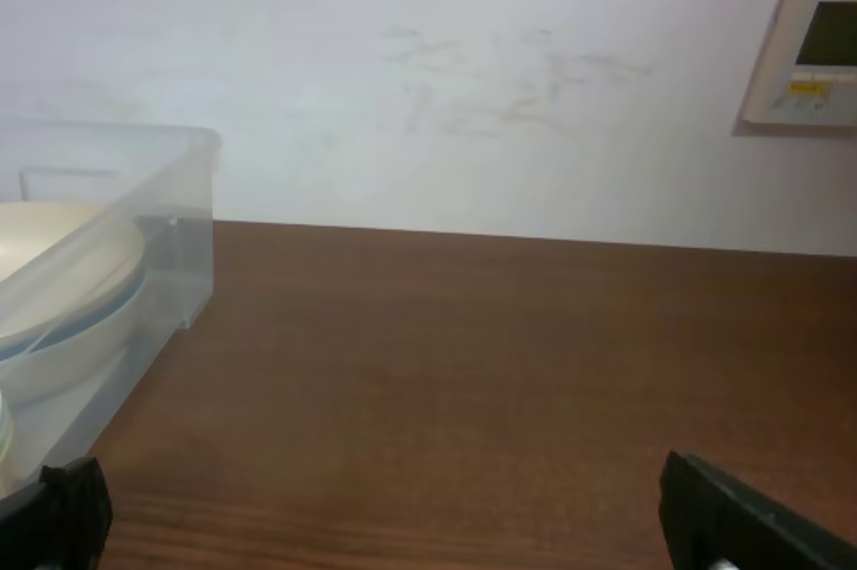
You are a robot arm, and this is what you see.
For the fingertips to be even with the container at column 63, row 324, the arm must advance 17.2 cm.
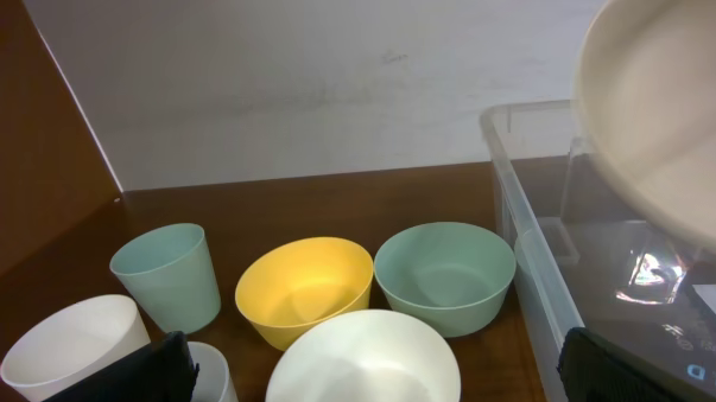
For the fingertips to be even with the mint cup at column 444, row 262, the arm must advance 25.6 cm.
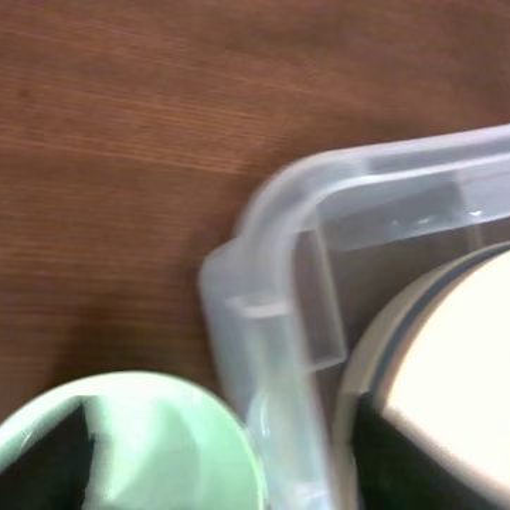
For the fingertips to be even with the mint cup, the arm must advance 9.0 cm.
